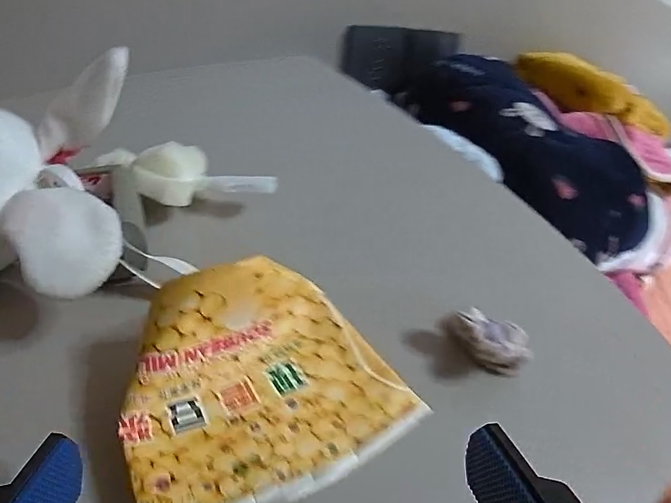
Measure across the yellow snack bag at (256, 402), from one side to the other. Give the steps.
Actual span: about 7.6 cm
Edges: (201, 271), (297, 498)
Apparent span = sqrt((297 - 201)^2 + (498 - 271)^2) = 246 px
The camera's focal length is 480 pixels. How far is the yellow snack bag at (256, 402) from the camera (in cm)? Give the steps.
Depth = focal length * actual span / apparent span = 480 * 7.6 / 246 = 14.8 cm
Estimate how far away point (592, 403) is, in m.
0.181
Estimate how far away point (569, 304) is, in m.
0.225
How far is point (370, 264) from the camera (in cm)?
23.4
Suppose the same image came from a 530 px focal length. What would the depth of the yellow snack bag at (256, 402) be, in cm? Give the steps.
Depth = focal length * actual span / apparent span = 530 * 7.6 / 246 = 16.4 cm
